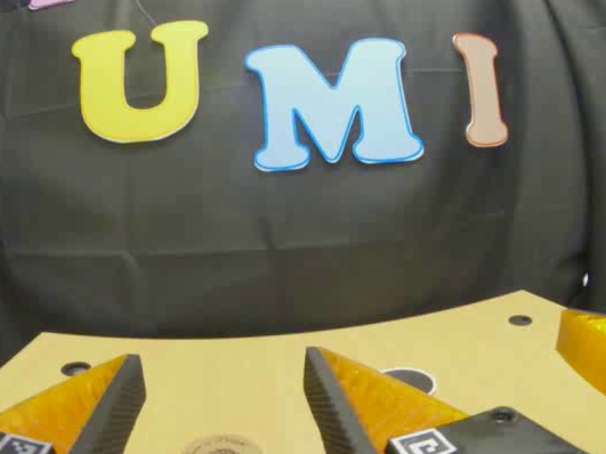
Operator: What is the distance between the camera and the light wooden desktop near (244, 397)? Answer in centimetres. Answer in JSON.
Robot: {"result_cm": 55}
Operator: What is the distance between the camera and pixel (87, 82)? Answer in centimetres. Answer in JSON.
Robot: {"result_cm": 78}
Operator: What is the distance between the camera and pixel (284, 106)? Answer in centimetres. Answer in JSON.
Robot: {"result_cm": 88}
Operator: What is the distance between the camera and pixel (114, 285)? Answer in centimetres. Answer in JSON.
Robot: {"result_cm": 84}
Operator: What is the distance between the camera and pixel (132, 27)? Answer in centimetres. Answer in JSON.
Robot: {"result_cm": 80}
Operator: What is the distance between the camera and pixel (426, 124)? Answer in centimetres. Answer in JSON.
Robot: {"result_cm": 93}
